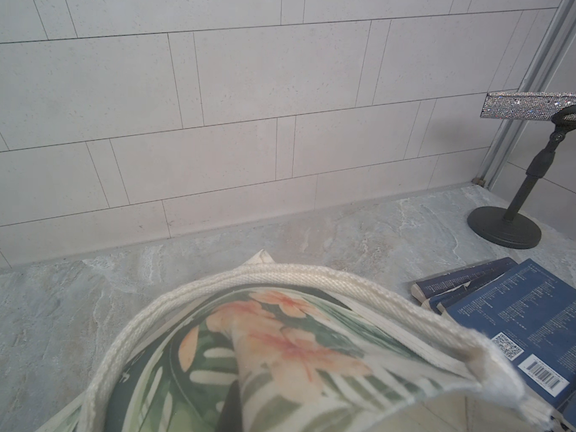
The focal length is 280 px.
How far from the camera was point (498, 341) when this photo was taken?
15.14 inches

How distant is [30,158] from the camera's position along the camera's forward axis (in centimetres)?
40.3

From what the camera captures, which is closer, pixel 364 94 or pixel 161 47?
pixel 161 47

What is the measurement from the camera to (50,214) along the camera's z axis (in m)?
0.455

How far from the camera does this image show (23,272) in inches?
17.70

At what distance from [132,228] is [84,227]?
0.281 feet

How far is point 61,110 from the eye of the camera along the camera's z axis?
15.36 inches

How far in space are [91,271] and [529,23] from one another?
0.926 meters

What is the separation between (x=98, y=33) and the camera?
1.201 feet

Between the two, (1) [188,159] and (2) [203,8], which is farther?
(1) [188,159]

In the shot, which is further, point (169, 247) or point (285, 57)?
point (169, 247)

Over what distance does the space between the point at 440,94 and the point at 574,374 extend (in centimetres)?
47.7

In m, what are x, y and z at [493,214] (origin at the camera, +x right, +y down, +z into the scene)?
(0.413, -0.002, 0.636)

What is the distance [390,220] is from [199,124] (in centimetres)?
42.2

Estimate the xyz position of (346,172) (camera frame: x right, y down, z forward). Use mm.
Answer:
(121, -87, 639)

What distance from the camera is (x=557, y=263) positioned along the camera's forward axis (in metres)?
0.544

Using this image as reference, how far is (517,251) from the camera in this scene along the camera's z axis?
568mm

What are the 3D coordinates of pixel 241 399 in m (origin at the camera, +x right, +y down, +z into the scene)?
(-0.013, 0.046, 0.073)

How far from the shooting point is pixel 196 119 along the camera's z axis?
47.2 centimetres

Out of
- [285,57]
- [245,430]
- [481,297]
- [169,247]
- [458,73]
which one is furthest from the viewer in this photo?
[458,73]

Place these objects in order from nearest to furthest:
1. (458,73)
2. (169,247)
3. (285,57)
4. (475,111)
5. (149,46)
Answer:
1. (149,46)
2. (285,57)
3. (169,247)
4. (458,73)
5. (475,111)

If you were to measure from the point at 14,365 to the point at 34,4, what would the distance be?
1.452ft

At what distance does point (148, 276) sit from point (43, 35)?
0.356 m
